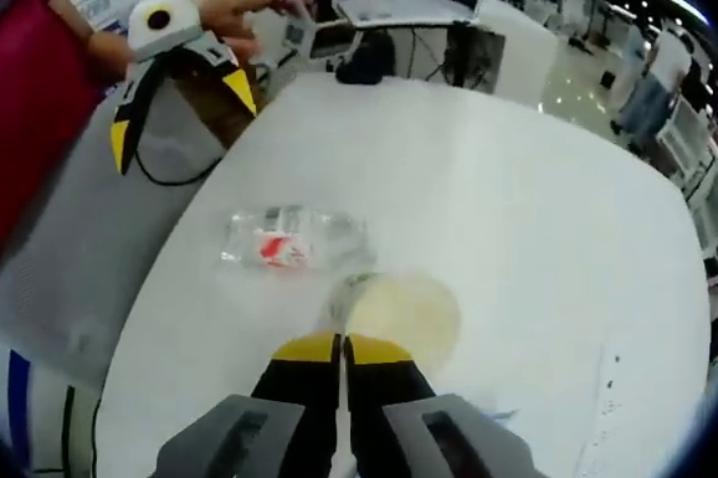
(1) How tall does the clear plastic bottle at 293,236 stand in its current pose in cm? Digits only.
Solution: 5.4
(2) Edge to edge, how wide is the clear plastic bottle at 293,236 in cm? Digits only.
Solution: 5.9
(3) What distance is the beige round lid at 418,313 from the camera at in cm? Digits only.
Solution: 13.0
